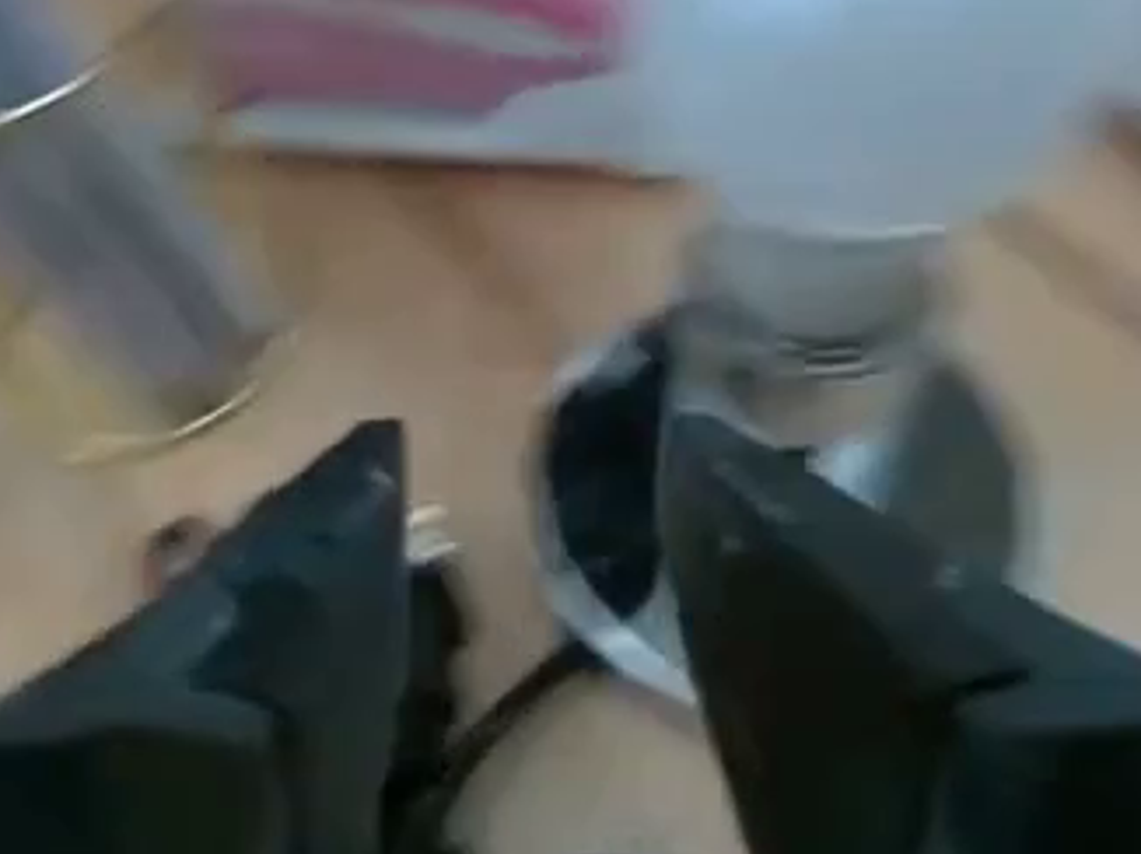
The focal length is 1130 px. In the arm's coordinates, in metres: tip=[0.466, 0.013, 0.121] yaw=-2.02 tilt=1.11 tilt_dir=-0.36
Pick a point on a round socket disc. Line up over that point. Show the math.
Round socket disc: pixel (960, 495)
Going straight down, the gripper lands at: (629, 848)
Error right in the image ~ 0.072 m
Error up in the image ~ 0.060 m
Image right, in the arm's axes = (cos(yaw), sin(yaw)) = (cos(-2.02), sin(-2.02)) = (-0.434, -0.901)
Image up, in the arm's axes = (-sin(yaw), cos(yaw)) = (0.901, -0.434)
Move = error right * image right + error up * image up = 0.072 * (-0.434, -0.901) + 0.060 * (0.901, -0.434) = (0.023, -0.091) m
Goal = tip + move = (0.466, 0.013) + (0.023, -0.091) = (0.489, -0.078) m
Distance to move = sqrt(0.023**2 + (-0.091)**2) = 0.094 m
Lined up before moving (within 0.02 m)? 0.094 >= 0.02, so no
